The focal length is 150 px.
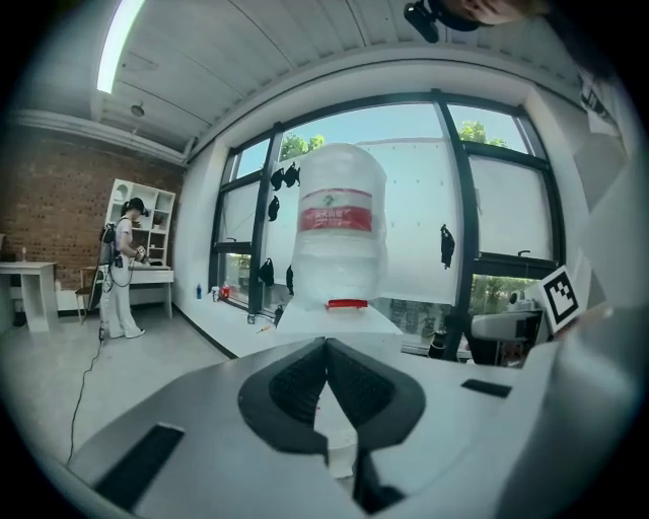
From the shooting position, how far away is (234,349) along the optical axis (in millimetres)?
1172

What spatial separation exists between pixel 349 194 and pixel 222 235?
1.980 m

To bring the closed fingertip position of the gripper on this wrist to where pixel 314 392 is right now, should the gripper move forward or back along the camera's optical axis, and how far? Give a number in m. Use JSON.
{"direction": "back", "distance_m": 0.024}

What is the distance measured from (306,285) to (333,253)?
9.8cm

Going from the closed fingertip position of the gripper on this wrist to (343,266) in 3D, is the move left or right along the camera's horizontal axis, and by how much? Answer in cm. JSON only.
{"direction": "right", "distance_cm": 4.0}

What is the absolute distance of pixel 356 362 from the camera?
7.7 centimetres

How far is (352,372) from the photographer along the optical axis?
0.256 ft

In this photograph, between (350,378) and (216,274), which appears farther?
(216,274)

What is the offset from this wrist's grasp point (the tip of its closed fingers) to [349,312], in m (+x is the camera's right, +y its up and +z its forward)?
(0.063, -0.077, 0.269)

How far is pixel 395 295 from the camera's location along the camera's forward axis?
3.192 ft

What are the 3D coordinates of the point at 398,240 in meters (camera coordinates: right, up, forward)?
(0.519, 0.148, 0.971)

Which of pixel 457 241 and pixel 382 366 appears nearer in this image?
pixel 382 366

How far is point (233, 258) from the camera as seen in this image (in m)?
1.736

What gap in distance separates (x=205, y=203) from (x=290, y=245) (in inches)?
59.54

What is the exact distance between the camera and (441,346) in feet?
2.282

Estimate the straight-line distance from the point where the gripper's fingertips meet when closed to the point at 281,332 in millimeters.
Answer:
240

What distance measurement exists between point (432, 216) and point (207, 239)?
2474 mm

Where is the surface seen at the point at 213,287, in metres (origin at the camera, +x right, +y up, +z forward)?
(-1.360, -0.315, 1.674)

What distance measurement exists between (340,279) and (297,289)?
11.2 centimetres

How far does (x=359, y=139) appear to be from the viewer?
42.97 inches

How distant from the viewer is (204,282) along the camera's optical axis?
1770 mm

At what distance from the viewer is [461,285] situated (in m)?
0.718

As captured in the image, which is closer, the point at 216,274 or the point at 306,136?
the point at 306,136

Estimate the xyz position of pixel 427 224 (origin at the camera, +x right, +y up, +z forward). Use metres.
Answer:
(0.705, 0.253, 0.886)

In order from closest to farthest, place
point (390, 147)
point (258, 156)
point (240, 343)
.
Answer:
point (390, 147) < point (240, 343) < point (258, 156)

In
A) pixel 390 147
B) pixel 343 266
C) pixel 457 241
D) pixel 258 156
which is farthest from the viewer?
pixel 258 156

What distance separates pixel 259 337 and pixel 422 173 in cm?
174.4
